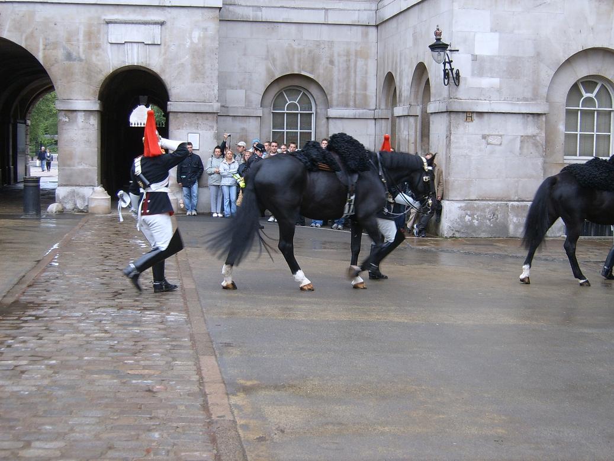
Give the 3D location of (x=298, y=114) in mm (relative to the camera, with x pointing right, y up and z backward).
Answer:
(-236, 3097, -22453)

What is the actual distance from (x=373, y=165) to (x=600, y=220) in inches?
135

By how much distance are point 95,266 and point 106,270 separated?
388mm

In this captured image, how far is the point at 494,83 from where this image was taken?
55.1 feet

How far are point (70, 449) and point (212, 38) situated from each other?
16178 millimetres

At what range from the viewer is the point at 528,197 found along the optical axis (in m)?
17.2

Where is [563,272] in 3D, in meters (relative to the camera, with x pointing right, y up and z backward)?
(3.83, -0.63, -12.59)

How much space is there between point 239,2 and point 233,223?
1324 cm

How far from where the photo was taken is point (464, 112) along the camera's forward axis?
54.7 ft

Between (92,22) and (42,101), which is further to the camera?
(42,101)

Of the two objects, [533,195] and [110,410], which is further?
[533,195]

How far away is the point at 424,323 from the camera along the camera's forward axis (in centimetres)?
847

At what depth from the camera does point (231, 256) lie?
9.67m

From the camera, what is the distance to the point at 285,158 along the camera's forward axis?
397 inches

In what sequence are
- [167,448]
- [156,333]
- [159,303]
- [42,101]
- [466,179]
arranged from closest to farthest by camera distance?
[167,448], [156,333], [159,303], [466,179], [42,101]

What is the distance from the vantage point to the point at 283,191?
32.5 feet

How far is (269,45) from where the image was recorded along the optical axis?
71.5 ft

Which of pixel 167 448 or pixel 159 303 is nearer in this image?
pixel 167 448

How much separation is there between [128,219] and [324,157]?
9.10 metres

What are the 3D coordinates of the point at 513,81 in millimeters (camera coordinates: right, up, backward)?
(4118, 2976, -16859)

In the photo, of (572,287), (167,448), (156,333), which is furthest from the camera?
(572,287)

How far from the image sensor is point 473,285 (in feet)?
36.3

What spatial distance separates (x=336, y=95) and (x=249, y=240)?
13.3 m
